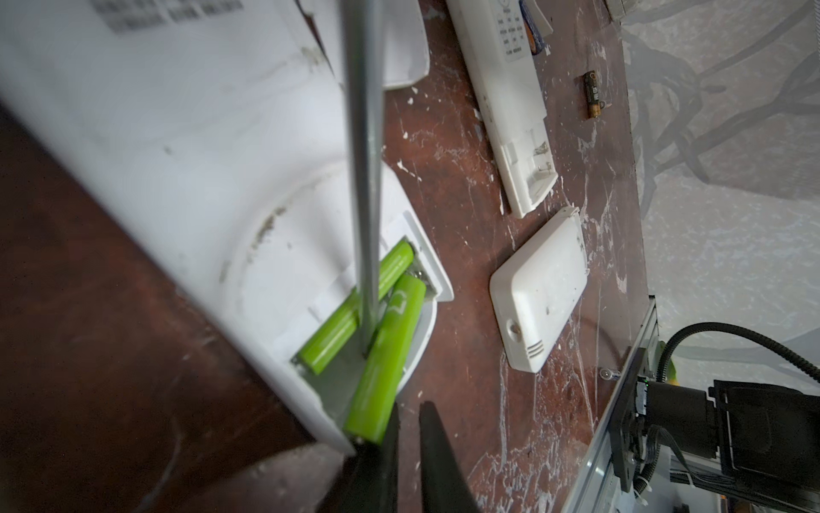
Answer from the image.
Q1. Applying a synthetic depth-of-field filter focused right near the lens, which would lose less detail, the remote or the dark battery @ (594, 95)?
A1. The remote

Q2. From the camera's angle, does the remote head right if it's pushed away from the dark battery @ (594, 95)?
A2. No

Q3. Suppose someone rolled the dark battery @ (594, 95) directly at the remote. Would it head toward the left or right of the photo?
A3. Left

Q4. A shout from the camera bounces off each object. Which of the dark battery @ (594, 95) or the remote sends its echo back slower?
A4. The dark battery

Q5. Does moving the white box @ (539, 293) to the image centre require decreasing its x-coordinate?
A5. Yes

